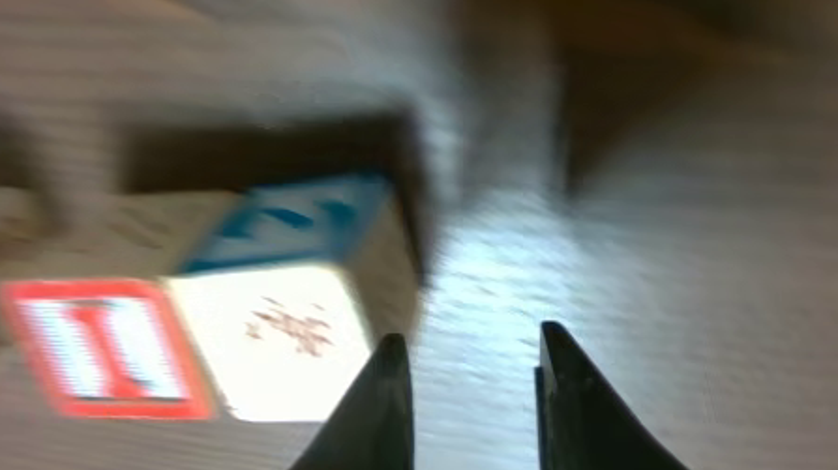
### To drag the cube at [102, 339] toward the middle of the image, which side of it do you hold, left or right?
Right.

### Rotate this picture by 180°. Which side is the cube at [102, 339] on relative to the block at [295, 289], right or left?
Right.

